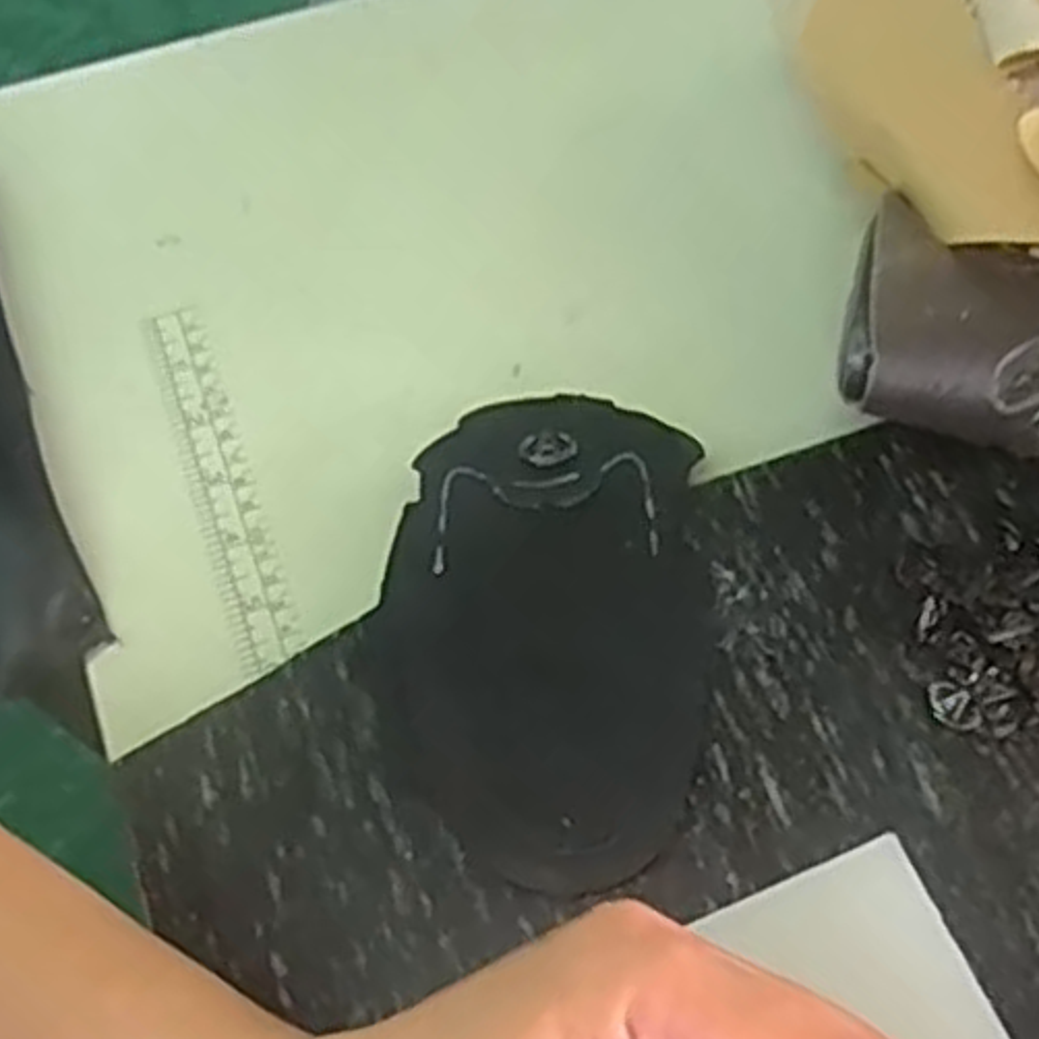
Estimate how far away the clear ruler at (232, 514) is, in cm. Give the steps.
Endpoints: (171, 311), (276, 668)
True size ≈ 13.1 cm
Size in the image = √((276 − 171)² + (668 − 311)²) = 372 px
Focal length ≈ 1230 px
Distance = focal length × true size / size in the image = 1230 × 13.1 / 372 = 43.3 cm
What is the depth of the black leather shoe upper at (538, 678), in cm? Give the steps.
Endpoints: (554, 395), (554, 899)
True size ≈ 15.9 cm
Size in the image = 899 − 395 = 504 px
Distance = focal length × true size / size in the image = 1230 × 15.9 / 504 = 38.8 cm
